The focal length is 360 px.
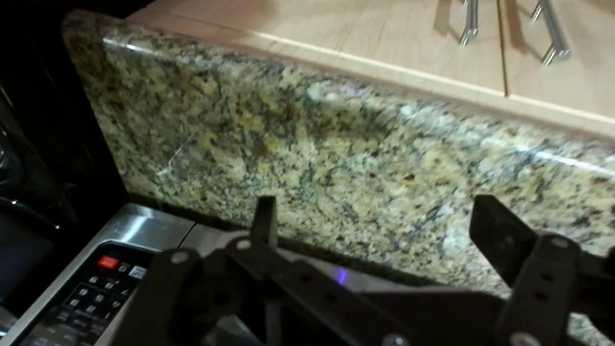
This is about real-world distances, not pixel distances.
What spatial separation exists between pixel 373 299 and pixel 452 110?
198mm

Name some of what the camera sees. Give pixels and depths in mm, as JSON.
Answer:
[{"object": "button panel", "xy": [100, 297], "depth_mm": 376}]

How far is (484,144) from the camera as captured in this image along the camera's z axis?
25.5cm

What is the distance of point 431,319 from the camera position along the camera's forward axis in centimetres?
8.6

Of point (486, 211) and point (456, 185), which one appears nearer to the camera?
point (486, 211)

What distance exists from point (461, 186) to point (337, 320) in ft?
0.785

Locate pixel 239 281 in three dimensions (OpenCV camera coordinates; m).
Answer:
(-0.020, 0.033, 0.109)

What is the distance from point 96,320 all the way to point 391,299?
1.214ft

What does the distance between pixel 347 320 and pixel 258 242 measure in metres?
0.049

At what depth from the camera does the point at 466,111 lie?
0.256 meters

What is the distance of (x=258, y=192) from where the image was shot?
37.5 cm

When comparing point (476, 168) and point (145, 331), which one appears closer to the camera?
point (145, 331)

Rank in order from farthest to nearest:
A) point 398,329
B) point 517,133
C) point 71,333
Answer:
point 71,333, point 517,133, point 398,329

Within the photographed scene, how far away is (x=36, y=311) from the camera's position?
0.370 meters

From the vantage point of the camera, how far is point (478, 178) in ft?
0.901

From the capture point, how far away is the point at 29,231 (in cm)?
46.8

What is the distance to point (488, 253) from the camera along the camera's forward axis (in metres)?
0.147

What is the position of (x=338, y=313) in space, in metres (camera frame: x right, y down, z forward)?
(0.007, 0.031, 0.079)
